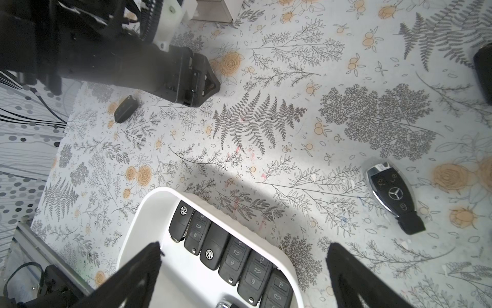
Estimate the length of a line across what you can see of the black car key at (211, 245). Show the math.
True size: about 3.3 cm
Edges: (203, 242), (223, 250)
Apparent size = sqrt((223 - 203)^2 + (250 - 242)^2) = 22 px
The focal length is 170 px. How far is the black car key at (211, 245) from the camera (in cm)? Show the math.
Depth = focal length * true size / apparent size = 170 * 3.3 / 22 = 25.5 cm
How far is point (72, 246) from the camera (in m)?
0.394
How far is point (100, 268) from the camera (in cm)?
35.2
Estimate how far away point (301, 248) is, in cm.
22.7
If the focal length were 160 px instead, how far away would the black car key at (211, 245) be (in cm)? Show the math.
Depth = focal length * true size / apparent size = 160 * 3.3 / 22 = 24.0 cm
